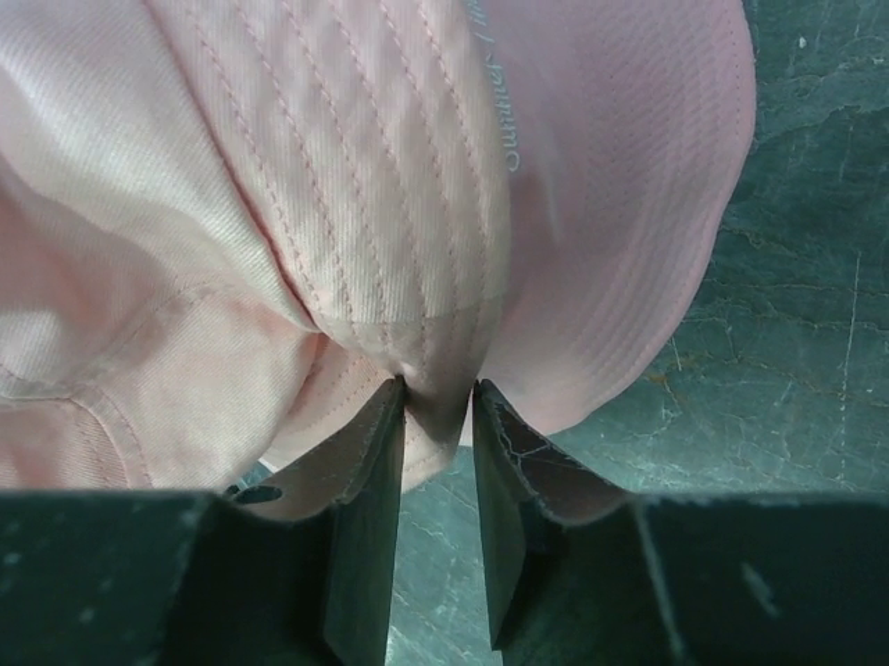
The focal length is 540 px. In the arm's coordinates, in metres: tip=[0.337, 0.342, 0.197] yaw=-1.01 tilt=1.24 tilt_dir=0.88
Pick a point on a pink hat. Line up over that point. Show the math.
Pink hat: at (260, 193)
Spot straight below the gripper: (437, 395)
Error right in the image ≈ 0.002 m
Error up in the image ≈ 0.038 m
Image right, in the arm's axes = (cos(yaw), sin(yaw)) = (cos(-1.01), sin(-1.01)) = (0.532, -0.847)
Image up, in the arm's axes = (-sin(yaw), cos(yaw)) = (0.847, 0.532)
Move = error right × image right + error up × image up = 0.002 × (0.532, -0.847) + 0.038 × (0.847, 0.532) = (0.033, 0.019) m
New position = tip + move = (0.337, 0.342) + (0.033, 0.019) = (0.370, 0.361) m
Length of the move = √(0.033² + 0.019²) = 0.038 m
Lined up to begin with (within 0.02 m)? 0.038 ≥ 0.02, so no
